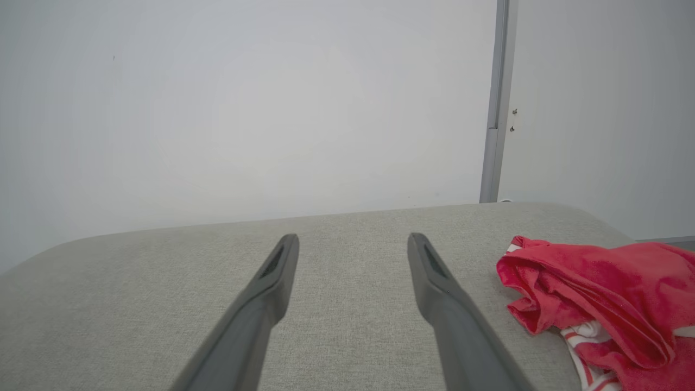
Based on this photo, what's the distance between pixel 339,28 and the garment seen at 602,299, in centimetres? Roughly is fine. If it isn't there, say 'skip'. -> 56
